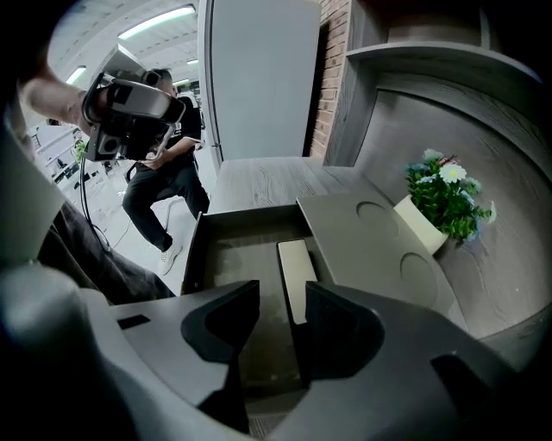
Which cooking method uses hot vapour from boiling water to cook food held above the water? Steaming
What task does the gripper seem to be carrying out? Handling a block in an open compartment
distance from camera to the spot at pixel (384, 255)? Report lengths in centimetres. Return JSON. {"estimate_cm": 13.5}
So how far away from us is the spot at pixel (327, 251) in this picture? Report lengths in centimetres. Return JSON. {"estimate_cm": 13.9}
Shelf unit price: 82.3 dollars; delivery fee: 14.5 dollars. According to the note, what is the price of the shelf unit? 82.3 dollars
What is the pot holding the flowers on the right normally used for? It is used to hold plants or flowers for display.
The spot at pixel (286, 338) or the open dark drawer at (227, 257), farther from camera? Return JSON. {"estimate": "open dark drawer at (227, 257)"}
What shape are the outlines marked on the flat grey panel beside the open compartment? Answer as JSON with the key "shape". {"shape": "circle"}
